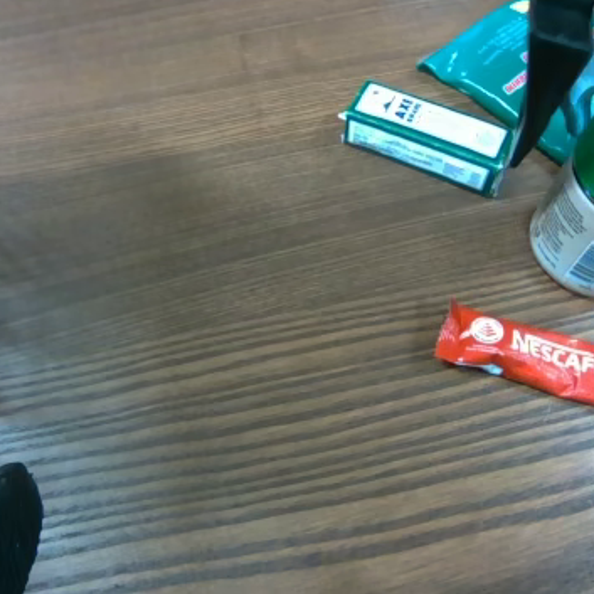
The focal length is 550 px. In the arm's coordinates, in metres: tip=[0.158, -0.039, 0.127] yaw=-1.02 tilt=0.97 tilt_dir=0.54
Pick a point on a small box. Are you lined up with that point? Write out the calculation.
Small box: pixel (401, 127)
Where the gripper would land if lowered vertically: (313, 555)
Gap right in the image ≈ 0.043 m
Gap up in the image ≈ 0.214 m
Image right, in the arm's axes = (cos(yaw), sin(yaw)) = (cos(-1.02), sin(-1.02)) = (0.523, -0.852)
Image up, in the arm's axes = (-sin(yaw), cos(yaw)) = (0.852, 0.523)
Move = gap right × image right + gap up × image up = 0.043 × (0.523, -0.852) + 0.214 × (0.852, 0.523) = (0.205, 0.075) m
New position = tip + move = (0.158, -0.039) + (0.205, 0.075) = (0.363, 0.036) m
Distance to move = √(0.205² + 0.075²) = 0.218 m
Lined up (within 0.02 m)? 0.218 ≥ 0.02, so no
